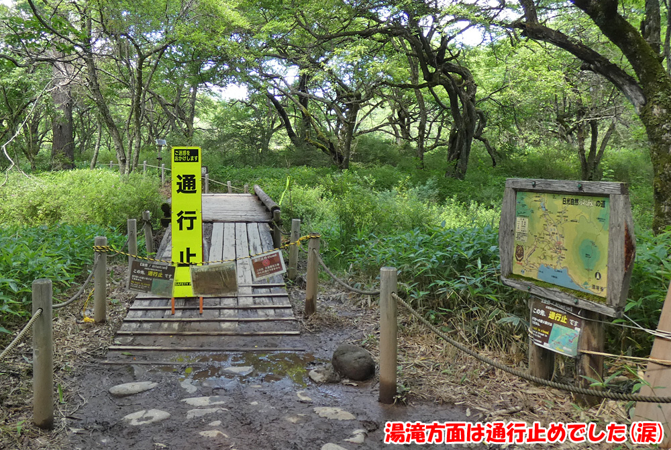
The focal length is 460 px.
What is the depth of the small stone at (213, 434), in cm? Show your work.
Endpoints: (199, 433), (225, 433)
Actual span ≈ 18.7 cm
Span in pixels = 225 - 199 = 26 px
Depth = focal length * actual span / span in pixels = 460 * 18.7 / 26 = 330.8 cm
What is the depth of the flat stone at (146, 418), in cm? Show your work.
Endpoints: (123, 419), (170, 413)
Actual span ≈ 35.8 cm
Span in pixels = sqrt((170 - 123)^2 + (419 - 413)^2) = 47 px
Depth = focal length * actual span / span in pixels = 460 * 35.8 / 47 = 350.4 cm
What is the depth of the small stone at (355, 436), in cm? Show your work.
Endpoints: (343, 440), (364, 440)
Actual span ≈ 14.6 cm
Span in pixels = 364 - 343 = 21 px
Depth = focal length * actual span / span in pixels = 460 * 14.6 / 21 = 319.8 cm
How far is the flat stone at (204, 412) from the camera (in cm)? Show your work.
Endpoints: (186, 415), (226, 408)
Actual span ≈ 31.3 cm
Span in pixels = sqrt((226 - 186)^2 + (415 - 408)^2) = 41 px
Depth = focal length * actual span / span in pixels = 460 * 31.3 / 41 = 351.2 cm
